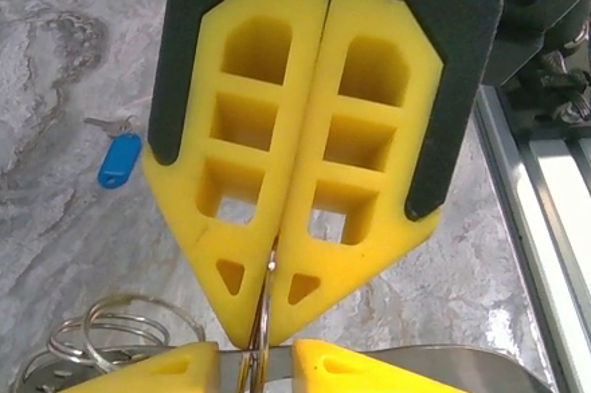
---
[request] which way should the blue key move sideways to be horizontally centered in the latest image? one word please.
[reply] right
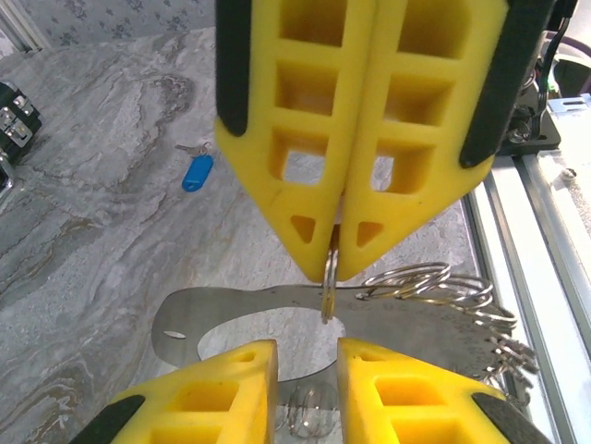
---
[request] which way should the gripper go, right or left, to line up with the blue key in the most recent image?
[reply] left
